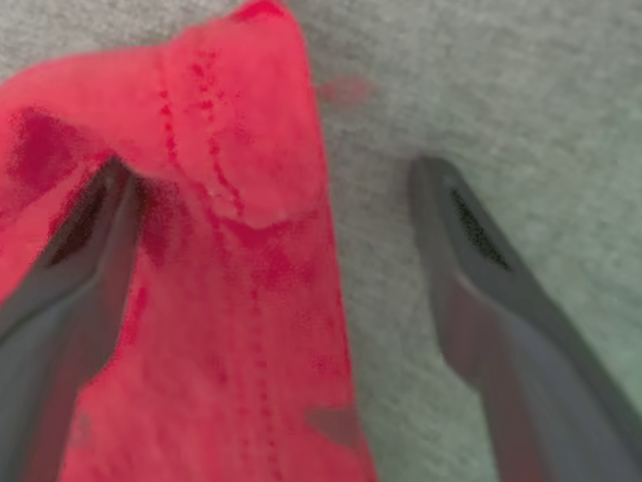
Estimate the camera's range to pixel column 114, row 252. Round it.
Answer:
about 8 cm
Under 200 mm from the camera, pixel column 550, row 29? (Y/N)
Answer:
Y
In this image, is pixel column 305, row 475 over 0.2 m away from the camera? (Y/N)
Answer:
N
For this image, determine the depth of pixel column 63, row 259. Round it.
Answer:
about 8 cm
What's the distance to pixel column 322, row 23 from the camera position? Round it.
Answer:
about 9 cm
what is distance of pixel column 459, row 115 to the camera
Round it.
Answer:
about 9 cm
